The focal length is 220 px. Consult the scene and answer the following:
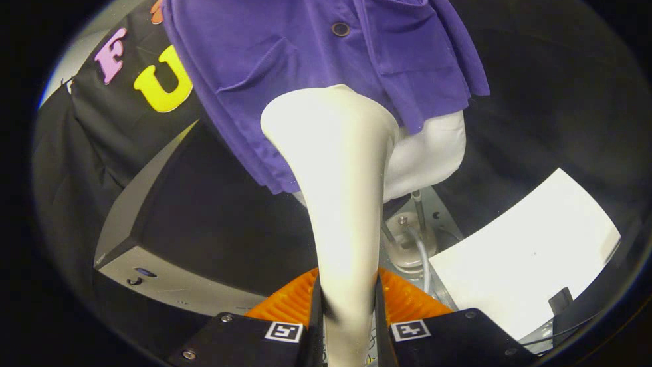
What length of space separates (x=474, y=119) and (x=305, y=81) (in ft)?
2.717

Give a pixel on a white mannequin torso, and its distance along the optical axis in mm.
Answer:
(433,152), 322 mm

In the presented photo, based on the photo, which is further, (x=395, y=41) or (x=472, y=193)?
(x=472, y=193)

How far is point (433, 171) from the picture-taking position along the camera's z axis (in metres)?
0.353

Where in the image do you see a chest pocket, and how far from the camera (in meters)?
(409,32), 0.190 meters

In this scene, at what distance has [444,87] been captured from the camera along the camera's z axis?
245 mm

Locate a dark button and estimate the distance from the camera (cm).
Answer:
[340,30], 19.4 cm

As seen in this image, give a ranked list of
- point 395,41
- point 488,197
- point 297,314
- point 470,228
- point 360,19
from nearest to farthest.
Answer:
1. point 297,314
2. point 360,19
3. point 395,41
4. point 488,197
5. point 470,228

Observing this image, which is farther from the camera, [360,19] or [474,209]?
[474,209]

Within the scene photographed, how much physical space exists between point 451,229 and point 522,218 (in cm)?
70.9

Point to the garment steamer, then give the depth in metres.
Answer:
(340, 194), 0.114 metres

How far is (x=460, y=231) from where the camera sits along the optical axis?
1055mm

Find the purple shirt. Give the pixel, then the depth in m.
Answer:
[313,42], 0.211 m

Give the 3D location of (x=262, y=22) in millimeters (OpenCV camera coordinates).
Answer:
(-87, -230, 192)

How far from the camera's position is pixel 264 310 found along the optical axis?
0.288ft

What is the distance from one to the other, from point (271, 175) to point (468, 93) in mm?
363

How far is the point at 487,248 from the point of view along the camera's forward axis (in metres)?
0.398

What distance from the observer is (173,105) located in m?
0.700

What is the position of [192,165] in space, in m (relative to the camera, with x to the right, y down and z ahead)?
(-0.226, -0.033, 0.316)

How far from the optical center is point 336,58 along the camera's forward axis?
0.216 m

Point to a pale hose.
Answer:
(425, 262)

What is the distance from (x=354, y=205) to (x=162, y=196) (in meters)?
0.256

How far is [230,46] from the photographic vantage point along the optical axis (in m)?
0.212
